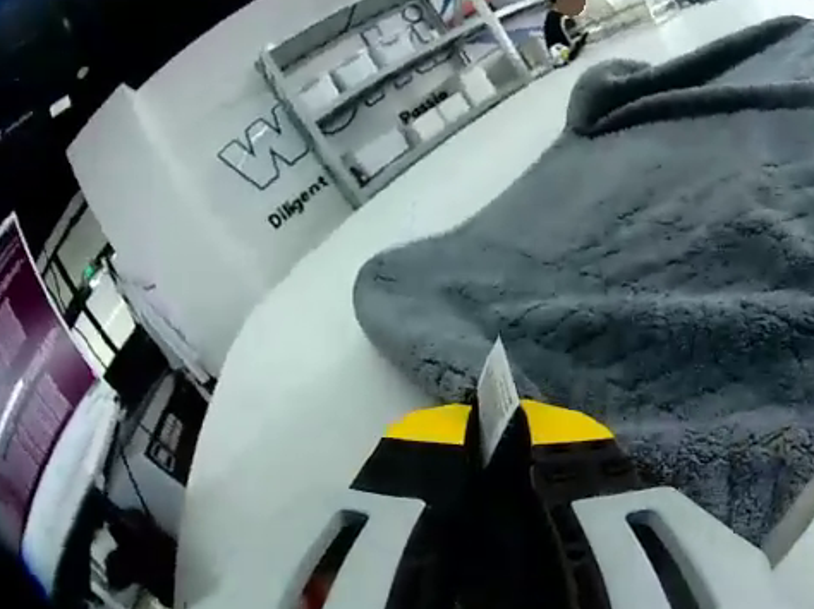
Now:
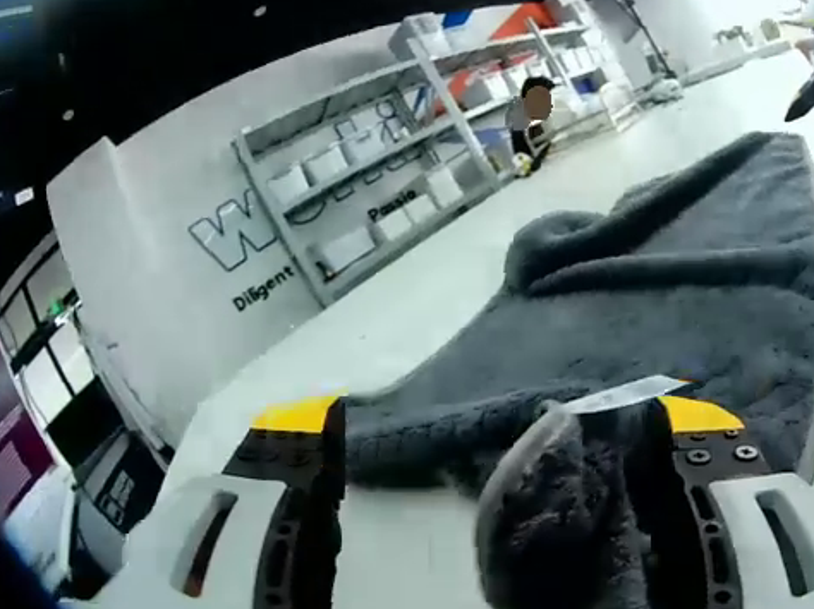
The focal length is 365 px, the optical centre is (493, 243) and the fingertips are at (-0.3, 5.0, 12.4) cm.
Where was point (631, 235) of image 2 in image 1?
[687, 78]
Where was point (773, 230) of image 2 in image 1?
out of view
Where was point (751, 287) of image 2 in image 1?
[804, 109]
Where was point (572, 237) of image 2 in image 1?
[633, 77]
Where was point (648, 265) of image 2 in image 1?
[709, 94]
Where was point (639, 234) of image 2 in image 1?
[695, 78]
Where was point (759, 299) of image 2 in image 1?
out of view
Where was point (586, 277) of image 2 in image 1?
[651, 107]
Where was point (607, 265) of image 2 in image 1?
[670, 96]
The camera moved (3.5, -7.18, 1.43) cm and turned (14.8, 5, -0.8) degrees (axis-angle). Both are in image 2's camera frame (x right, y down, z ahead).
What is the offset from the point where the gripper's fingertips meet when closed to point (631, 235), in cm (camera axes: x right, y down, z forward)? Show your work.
Match in image 1: (687, 78)
Lens distortion: too large to triangulate
Estimated depth ≈ 34.1 cm
Right of the camera ≈ 13.5 cm
Down from the camera ≈ -0.7 cm
Offset = (right, down, depth) − fingertips = (13.5, -0.7, 34.1) − (-0.3, 5.0, 12.4) = (13.8, -5.7, 21.7) cm
Between the fingers? no
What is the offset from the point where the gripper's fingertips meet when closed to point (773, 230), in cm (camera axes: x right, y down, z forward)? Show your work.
Match in image 1: out of view, so can't triangulate
Estimated depth ≈ 23.2 cm
Right of the camera ≈ 22.7 cm
Down from the camera ≈ -1.0 cm
Offset = (right, down, depth) − fingertips = (22.7, -1.0, 23.2) − (-0.3, 5.0, 12.4) = (23.0, -6.0, 10.8) cm
Between the fingers? no
